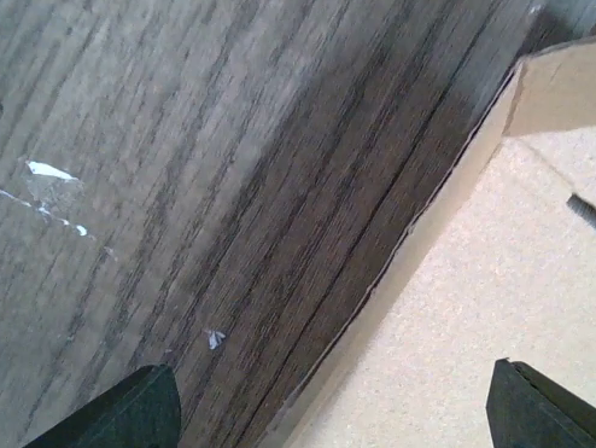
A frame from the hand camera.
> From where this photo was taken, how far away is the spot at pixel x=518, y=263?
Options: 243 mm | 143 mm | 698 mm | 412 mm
143 mm
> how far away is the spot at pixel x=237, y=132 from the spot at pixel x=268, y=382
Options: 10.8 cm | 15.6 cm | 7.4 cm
7.4 cm
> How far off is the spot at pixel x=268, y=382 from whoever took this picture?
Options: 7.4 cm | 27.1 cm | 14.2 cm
14.2 cm
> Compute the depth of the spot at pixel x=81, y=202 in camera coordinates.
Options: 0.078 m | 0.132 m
0.132 m
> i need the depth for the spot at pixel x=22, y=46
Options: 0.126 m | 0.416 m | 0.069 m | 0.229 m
0.126 m
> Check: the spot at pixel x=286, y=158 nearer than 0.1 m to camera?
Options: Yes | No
No
